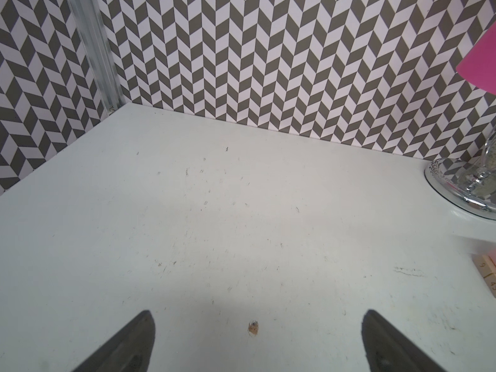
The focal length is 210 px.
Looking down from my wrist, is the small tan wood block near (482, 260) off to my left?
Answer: no
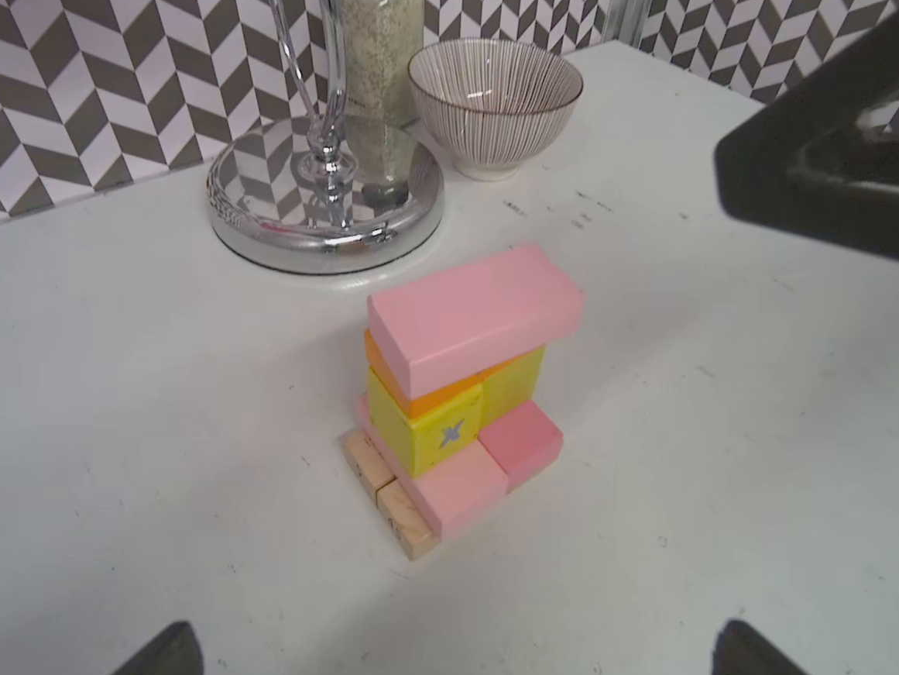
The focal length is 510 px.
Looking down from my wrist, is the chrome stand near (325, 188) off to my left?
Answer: yes
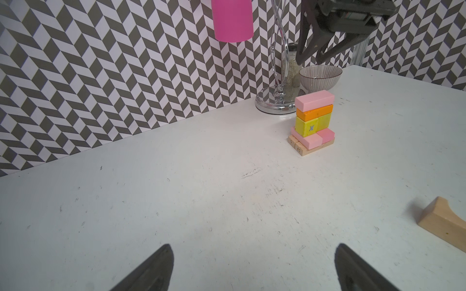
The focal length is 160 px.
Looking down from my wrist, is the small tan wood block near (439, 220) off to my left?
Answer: no
